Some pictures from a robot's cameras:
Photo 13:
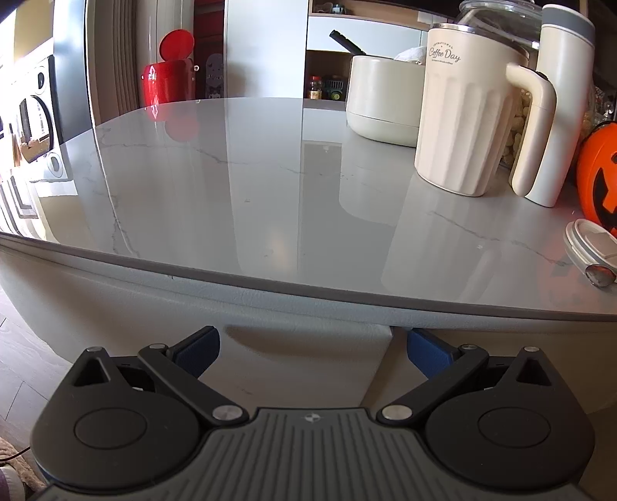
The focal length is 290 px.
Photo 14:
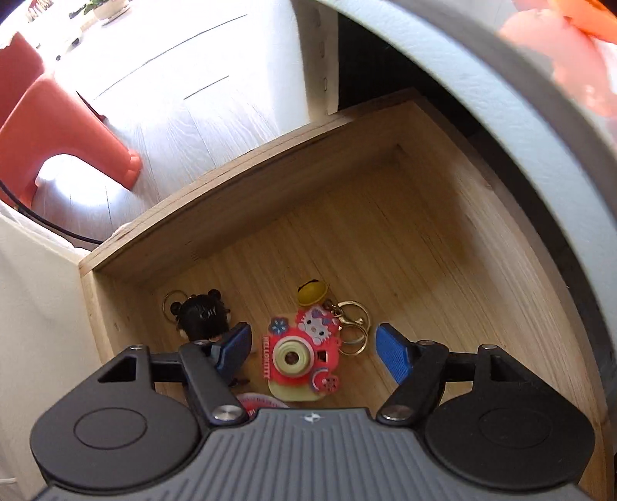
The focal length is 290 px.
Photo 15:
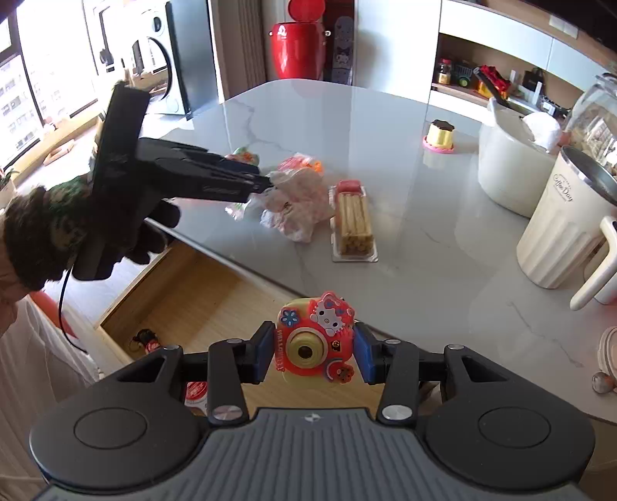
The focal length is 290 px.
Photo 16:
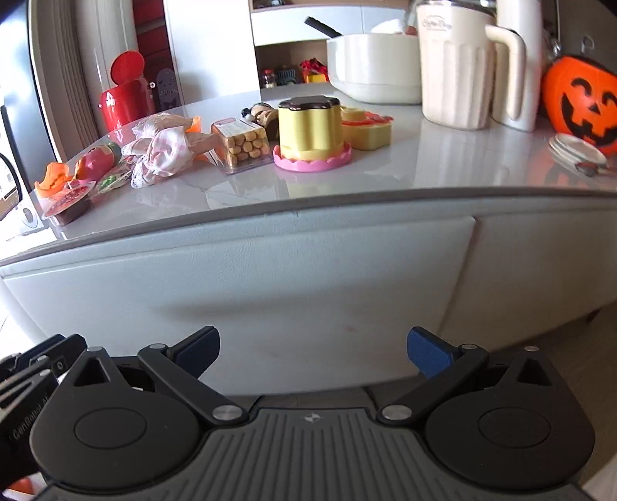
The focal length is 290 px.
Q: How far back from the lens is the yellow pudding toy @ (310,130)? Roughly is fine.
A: Around 17 centimeters.
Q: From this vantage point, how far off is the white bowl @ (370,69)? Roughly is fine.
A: Around 30 centimeters.
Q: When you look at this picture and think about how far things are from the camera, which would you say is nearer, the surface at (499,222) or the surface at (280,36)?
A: The surface at (499,222).
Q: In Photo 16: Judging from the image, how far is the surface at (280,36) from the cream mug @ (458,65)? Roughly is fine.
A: Around 136 centimeters.
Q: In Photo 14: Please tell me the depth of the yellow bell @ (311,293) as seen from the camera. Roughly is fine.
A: Around 17 centimeters.
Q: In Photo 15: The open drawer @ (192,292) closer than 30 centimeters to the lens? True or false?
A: False.
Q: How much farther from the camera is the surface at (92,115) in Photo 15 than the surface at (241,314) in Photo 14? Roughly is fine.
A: 162 centimeters.
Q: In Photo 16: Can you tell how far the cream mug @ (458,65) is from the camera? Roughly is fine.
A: Around 20 centimeters.
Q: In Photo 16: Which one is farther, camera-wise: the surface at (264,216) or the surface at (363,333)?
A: The surface at (363,333).
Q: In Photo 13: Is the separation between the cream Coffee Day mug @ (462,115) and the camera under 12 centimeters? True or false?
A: False.
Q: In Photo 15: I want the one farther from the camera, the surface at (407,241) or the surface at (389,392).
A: The surface at (407,241).
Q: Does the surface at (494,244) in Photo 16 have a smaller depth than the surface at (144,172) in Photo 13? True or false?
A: True.
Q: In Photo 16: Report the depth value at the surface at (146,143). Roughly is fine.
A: Around 18 centimeters.
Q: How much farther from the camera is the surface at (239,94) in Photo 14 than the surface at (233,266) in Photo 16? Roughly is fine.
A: 38 centimeters.
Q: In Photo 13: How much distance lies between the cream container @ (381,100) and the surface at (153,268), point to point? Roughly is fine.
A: Around 27 centimeters.
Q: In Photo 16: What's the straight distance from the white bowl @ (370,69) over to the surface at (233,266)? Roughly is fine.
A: Around 30 centimeters.
